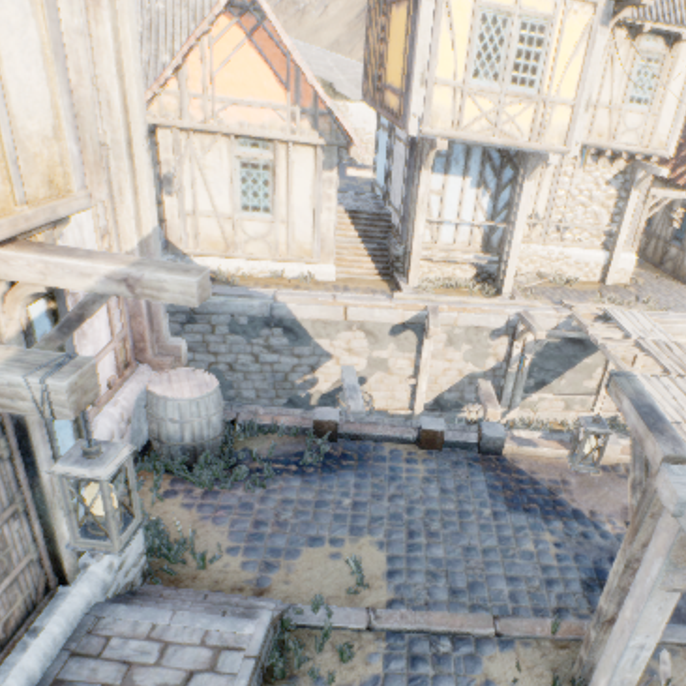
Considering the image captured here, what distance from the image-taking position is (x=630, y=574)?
15.8ft

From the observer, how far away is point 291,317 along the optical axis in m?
15.3

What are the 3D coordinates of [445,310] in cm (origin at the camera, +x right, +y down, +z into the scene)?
(270, -79, 1558)

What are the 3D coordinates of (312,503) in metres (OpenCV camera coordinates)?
(-0.40, 2.23, 8.20)

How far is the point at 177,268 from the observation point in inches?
167

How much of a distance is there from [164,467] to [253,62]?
9957 mm

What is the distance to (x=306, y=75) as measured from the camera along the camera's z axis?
14.2 meters

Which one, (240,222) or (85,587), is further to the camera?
(240,222)

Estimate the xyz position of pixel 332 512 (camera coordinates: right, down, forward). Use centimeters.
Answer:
(-12, 232, 803)

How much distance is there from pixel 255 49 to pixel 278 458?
977 centimetres

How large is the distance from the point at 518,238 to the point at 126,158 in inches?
418

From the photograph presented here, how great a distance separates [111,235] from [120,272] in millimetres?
4663

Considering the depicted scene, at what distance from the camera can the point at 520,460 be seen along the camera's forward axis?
30.9 ft

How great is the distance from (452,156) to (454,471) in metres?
9.96

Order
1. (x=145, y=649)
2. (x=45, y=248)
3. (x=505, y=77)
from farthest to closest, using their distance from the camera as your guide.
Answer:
(x=505, y=77) > (x=145, y=649) > (x=45, y=248)

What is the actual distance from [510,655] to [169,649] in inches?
136

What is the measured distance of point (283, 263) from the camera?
16.8 meters

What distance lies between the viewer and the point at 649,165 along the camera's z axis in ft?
56.5

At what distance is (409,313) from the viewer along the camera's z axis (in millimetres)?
15446

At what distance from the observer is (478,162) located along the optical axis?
16.4 m

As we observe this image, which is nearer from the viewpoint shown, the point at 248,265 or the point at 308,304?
the point at 308,304

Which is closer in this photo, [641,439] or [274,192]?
[641,439]

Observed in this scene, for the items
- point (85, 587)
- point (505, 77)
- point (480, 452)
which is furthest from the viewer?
point (505, 77)
